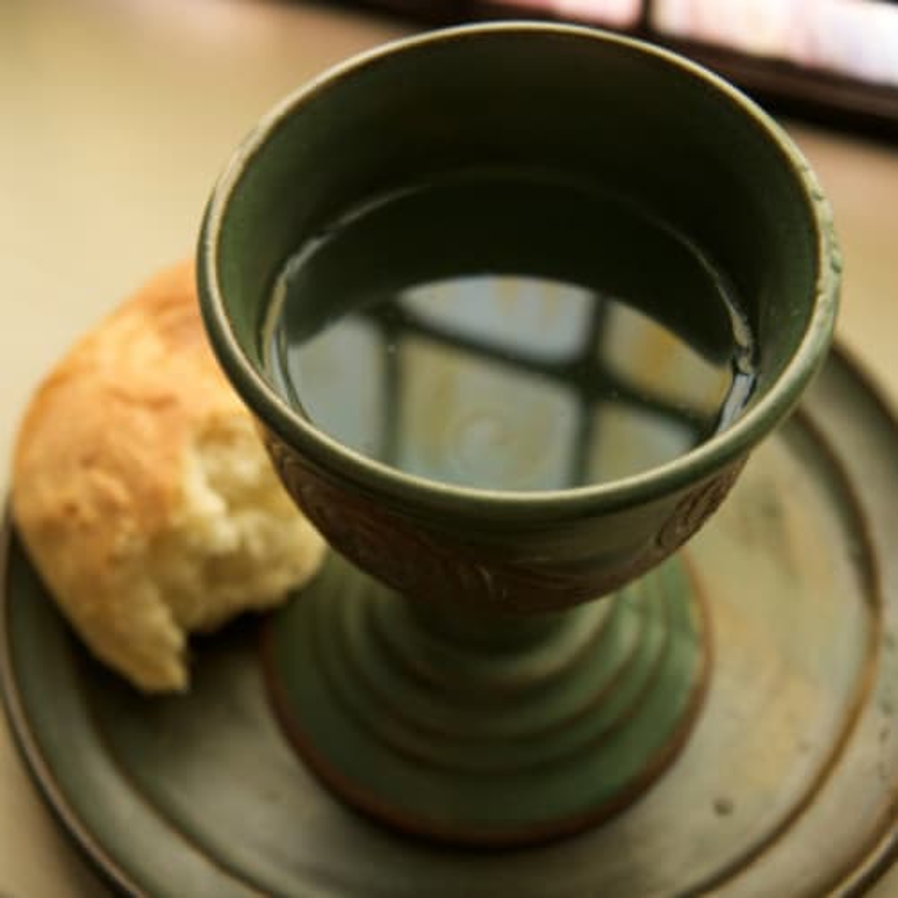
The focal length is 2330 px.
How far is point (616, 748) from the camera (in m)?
0.447
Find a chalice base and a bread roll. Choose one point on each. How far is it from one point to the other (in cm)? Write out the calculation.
Chalice base: at (487, 703), depth ≈ 45.1 cm
Bread roll: at (153, 491), depth ≈ 44.3 cm
Gap across the image ≈ 7.6 cm
Depth gap = 45.1 - 44.3 = 0.8 cm
Total distance = √(gap across the image² + depth gap²) = √(7.6² + 0.8²) = 7.6 cm
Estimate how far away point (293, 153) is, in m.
0.402
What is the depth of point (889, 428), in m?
0.480
